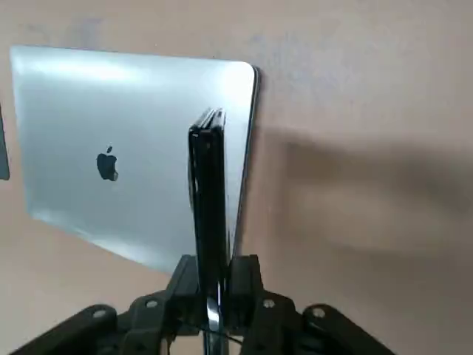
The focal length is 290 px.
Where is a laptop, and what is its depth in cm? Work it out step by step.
Location: (106, 118)
Edges: (120, 255), (135, 54)
Size in pixels = √((135 − 120)² + (255 − 54)²) = 202 px
Real size ≈ 21.1 cm
Depth = focal length × real size ÷ size in pixels = 290 × 21.1 ÷ 202 = 30.3 cm
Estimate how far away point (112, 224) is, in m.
0.31
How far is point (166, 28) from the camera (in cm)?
24.7
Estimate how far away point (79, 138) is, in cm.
30.5
